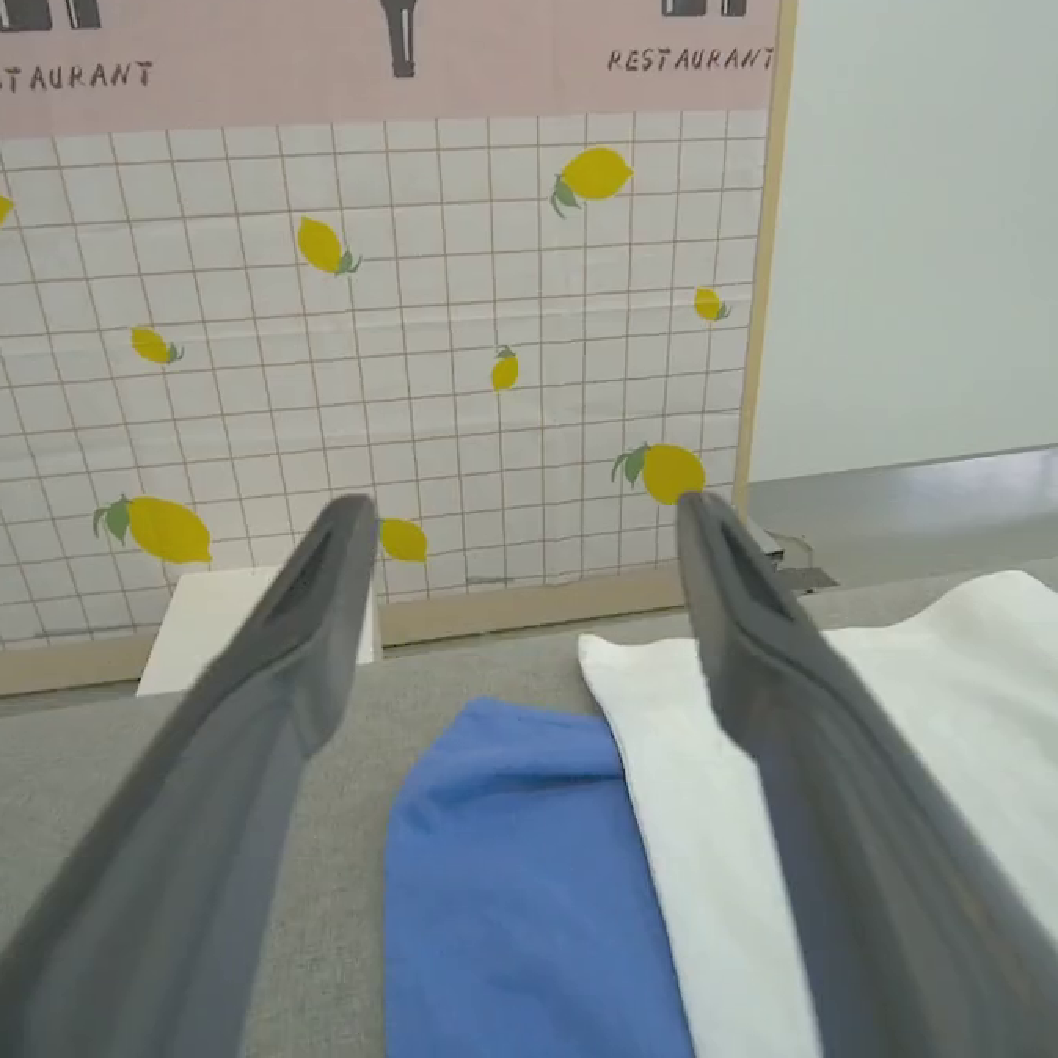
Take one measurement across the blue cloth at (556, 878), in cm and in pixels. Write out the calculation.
Physical size ≈ 9.9 cm
Edge pixels: (385, 878), (650, 878)
Size in the image = 650 - 385 = 265 px
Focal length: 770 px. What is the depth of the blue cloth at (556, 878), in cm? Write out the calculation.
Depth = focal length × physical size / size in the image = 770 × 9.9 / 265 = 28.8 cm
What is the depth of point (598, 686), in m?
0.38
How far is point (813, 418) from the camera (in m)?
1.15
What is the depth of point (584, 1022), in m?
0.24
